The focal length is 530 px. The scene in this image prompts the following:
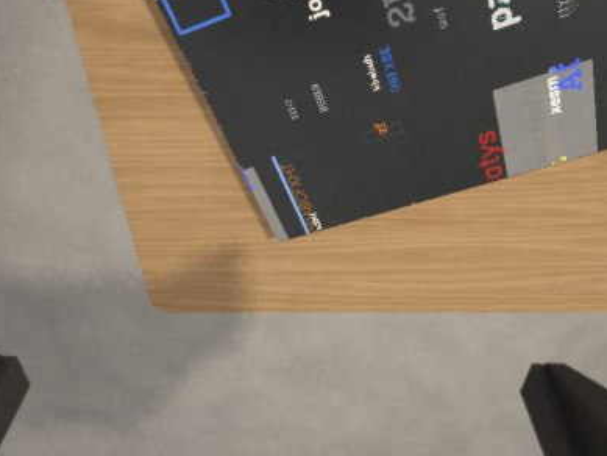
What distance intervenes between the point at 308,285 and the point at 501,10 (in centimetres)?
18.3

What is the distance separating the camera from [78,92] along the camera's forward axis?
0.845 feet

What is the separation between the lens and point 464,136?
0.814 ft

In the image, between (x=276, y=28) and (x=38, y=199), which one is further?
(x=38, y=199)

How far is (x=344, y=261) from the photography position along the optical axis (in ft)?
1.024

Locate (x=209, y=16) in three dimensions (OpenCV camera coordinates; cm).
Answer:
(-3.9, -8.8, 22.1)

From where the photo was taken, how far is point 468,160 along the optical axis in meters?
0.255

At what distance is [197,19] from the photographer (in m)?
0.222

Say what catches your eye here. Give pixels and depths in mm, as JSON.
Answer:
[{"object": "book", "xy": [434, 55], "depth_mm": 226}]

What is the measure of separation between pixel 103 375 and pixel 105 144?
0.190 meters

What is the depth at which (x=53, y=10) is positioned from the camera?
235 mm

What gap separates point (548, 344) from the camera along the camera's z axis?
34.9cm

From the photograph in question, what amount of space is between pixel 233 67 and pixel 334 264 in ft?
0.433

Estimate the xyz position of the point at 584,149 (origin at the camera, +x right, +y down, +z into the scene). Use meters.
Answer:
(0.134, -0.038, 0.249)

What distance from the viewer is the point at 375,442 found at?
423 millimetres

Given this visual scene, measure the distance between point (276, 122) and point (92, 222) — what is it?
0.424 ft
